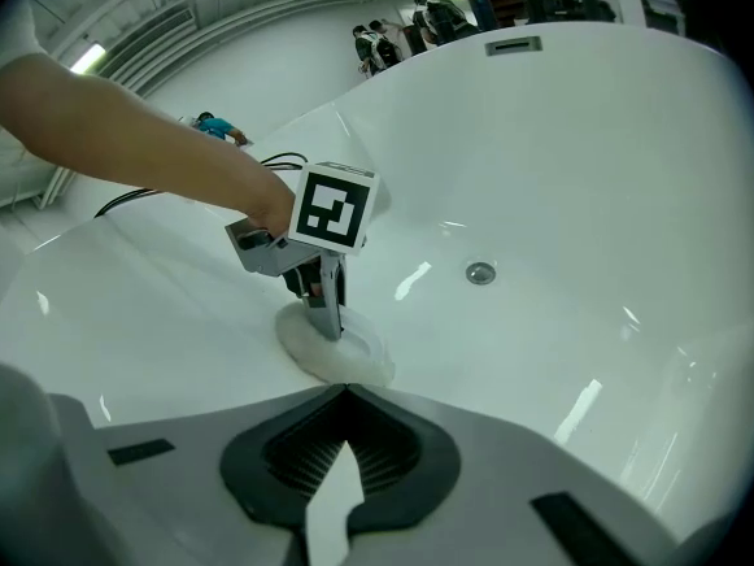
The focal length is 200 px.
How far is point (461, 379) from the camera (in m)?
0.287
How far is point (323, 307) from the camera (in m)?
0.212
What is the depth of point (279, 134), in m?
0.588
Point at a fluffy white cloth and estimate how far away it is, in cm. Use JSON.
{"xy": [357, 358], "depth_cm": 24.2}
